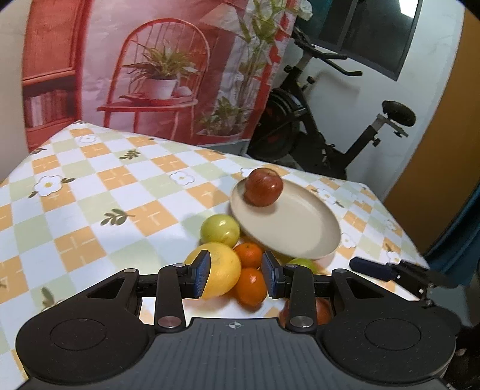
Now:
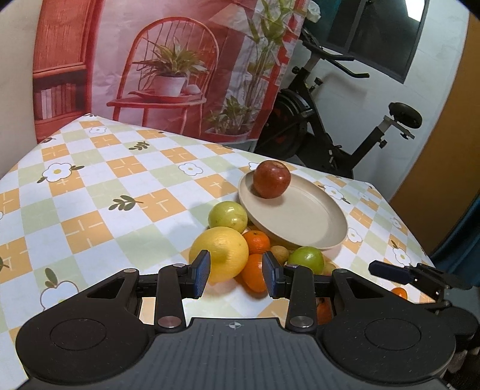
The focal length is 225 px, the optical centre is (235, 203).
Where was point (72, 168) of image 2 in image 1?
[63, 181]
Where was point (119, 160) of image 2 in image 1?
[110, 171]
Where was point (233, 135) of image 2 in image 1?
[225, 135]
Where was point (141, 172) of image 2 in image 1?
[131, 183]
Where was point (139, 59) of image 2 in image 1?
[129, 62]
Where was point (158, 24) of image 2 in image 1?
[147, 26]
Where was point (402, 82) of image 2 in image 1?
[395, 79]
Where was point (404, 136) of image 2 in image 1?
[398, 134]
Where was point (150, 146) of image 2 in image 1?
[140, 155]
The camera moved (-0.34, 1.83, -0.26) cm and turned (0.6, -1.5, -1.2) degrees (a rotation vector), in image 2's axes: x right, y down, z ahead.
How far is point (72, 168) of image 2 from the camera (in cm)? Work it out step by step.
Match in image 1: (63, 181)
Lens distortion: too large to triangulate
Estimated depth ≈ 29.1 cm
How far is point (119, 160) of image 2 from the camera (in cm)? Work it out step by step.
Match in image 1: (110, 171)
Lens distortion: too large to triangulate
Estimated depth ≈ 34.7 cm
